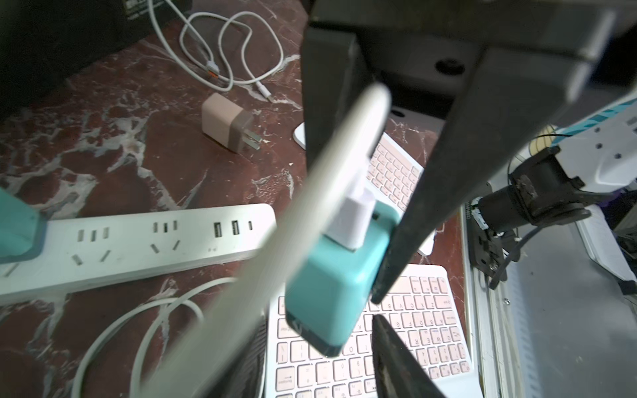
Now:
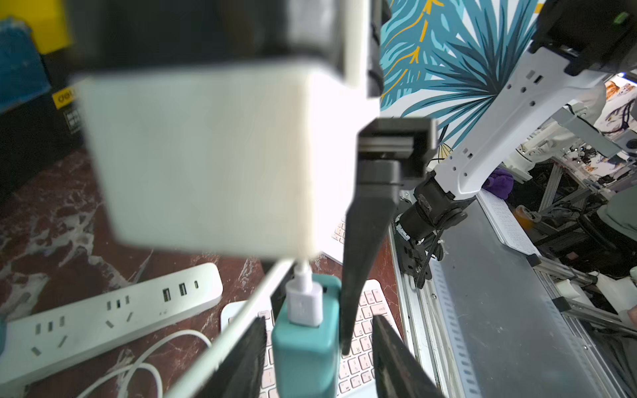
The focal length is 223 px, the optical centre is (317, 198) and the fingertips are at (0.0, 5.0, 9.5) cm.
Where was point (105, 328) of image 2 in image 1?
[150, 252]
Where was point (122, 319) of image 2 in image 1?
[168, 246]
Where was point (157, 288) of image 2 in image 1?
[207, 220]
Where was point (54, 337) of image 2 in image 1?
[97, 249]
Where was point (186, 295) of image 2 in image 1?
[239, 235]
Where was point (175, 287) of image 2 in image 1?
[227, 223]
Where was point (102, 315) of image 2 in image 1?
[148, 236]
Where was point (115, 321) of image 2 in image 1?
[161, 247]
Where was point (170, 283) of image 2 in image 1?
[222, 217]
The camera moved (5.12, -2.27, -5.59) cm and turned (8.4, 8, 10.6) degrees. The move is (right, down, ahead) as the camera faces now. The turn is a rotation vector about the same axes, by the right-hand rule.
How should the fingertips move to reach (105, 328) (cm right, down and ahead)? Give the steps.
Match in image 1: (150, 252)
Lens distortion: small, but non-square pixels can throw off triangulation
Depth ≈ 19.1 cm
Right of the camera ≈ -18.2 cm
Down from the camera ≈ 10.5 cm
Offset = (right, down, depth) − fingertips = (-18.2, 10.5, 19.1) − (0.0, 5.0, 9.5) = (-18.2, 5.5, 9.6) cm
Between the fingers? no
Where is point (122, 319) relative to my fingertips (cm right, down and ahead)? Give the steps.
Match in image 1: (168, 246)
Lens distortion: small
Corrected for the turn = (168, 246) rotated by (-8.4, -8, -10.6) degrees = (125, 324)
Disparity in y = 324 − 319 = 5 px, too small to triangulate
Depth ≈ 19.9 cm
Right of the camera ≈ -17.4 cm
Down from the camera ≈ 10.2 cm
Offset = (right, down, depth) − fingertips = (-17.4, 10.2, 19.9) − (0.0, 5.0, 9.5) = (-17.4, 5.2, 10.4) cm
Between the fingers? no
